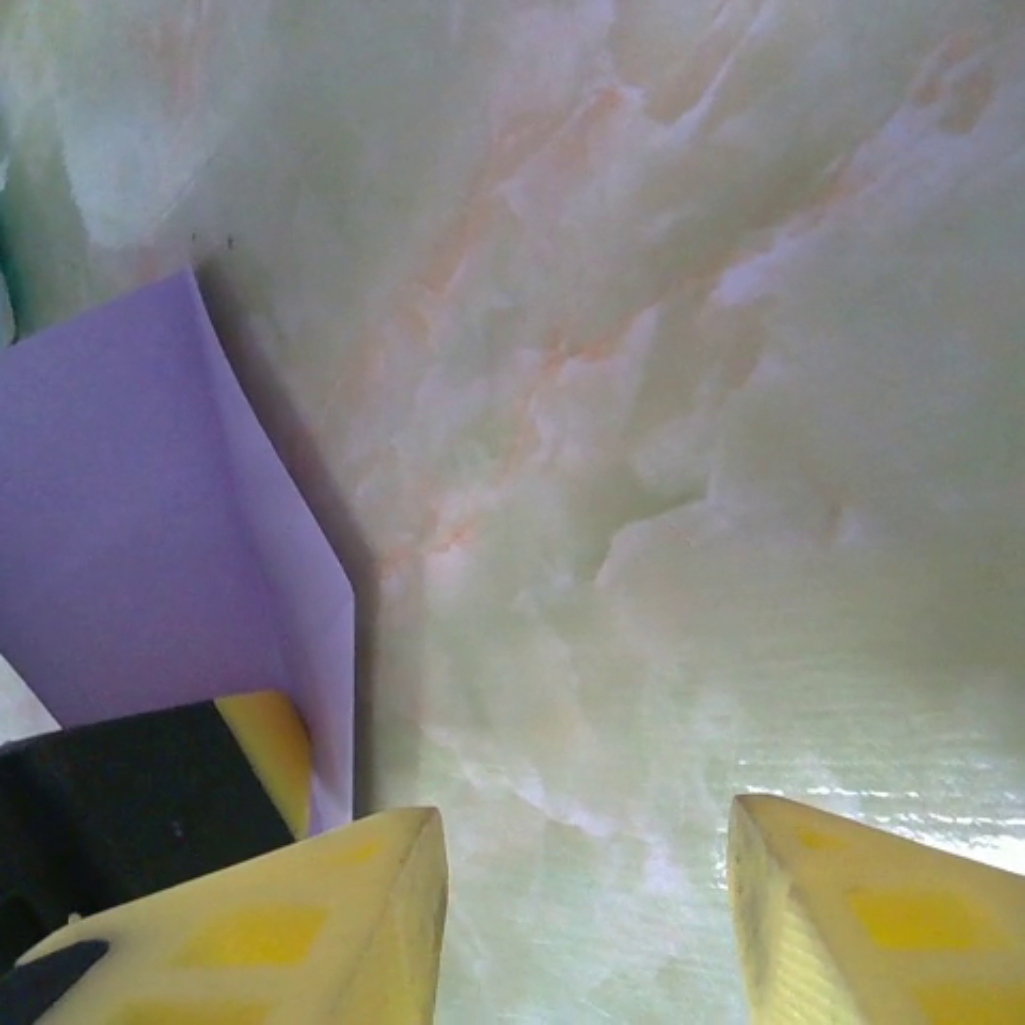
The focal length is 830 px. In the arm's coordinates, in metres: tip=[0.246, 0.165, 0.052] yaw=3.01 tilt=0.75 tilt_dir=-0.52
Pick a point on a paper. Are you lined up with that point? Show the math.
Paper: at (90, 485)
Going straight down, the gripper lands at: (762, 721)
Gap right in the picture ≈ -0.165 m
Gap up in the picture ≈ 0.028 m
Picture right, in the arm's axes = (cos(yaw), sin(yaw)) = (cos(3.01), sin(3.01)) = (-0.991, 0.131)
Picture up, in the arm's axes = (-sin(yaw), cos(yaw)) = (-0.131, -0.991)
Move = gap right × picture right + gap up × picture up = -0.165 × (-0.991, 0.131) + 0.028 × (-0.131, -0.991) = (0.160, -0.049) m
New position = tip + move = (0.246, 0.165) + (0.160, -0.049) = (0.406, 0.116) m
Distance to move = √(0.160² + (-0.049)²) = 0.167 m
Lined up (within 0.02 m)? 0.167 ≥ 0.02, so no
